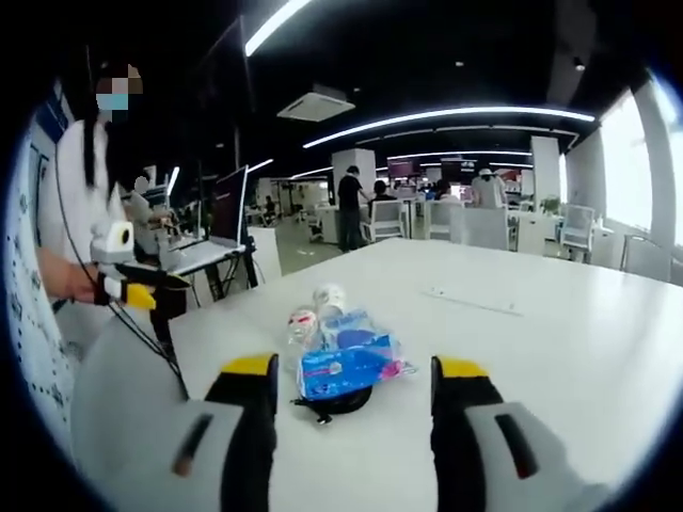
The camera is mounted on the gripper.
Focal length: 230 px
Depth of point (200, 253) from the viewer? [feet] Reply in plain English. Depth: 2.0 feet.
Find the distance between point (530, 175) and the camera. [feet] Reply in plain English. 12.5 feet from the camera.
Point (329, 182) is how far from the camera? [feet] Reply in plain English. It's 18.4 feet away.
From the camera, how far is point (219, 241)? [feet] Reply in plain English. 2.3 feet from the camera.
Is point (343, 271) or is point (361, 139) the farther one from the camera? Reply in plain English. Point (361, 139) is further.
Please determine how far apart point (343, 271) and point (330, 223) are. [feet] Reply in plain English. Roughly 12.5 feet.
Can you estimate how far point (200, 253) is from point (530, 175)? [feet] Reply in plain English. Approximately 20.1 feet.
